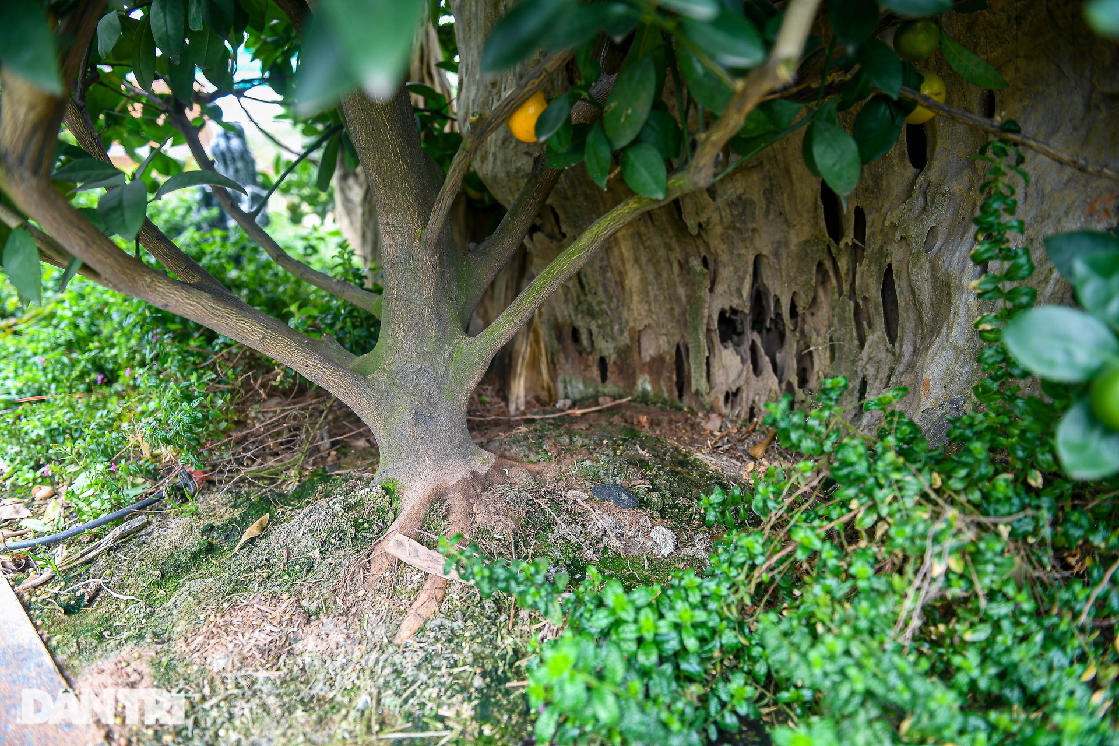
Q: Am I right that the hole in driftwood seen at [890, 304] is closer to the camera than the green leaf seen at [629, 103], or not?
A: No.
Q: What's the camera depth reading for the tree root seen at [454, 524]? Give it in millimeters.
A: 1042 mm.
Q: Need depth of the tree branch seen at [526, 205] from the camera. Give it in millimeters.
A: I'd say 1143 mm.
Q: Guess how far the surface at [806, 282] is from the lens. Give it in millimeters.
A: Around 1261 mm.
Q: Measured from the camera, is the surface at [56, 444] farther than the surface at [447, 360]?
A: Yes.
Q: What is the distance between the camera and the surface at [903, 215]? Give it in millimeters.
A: Roughly 1075 mm.
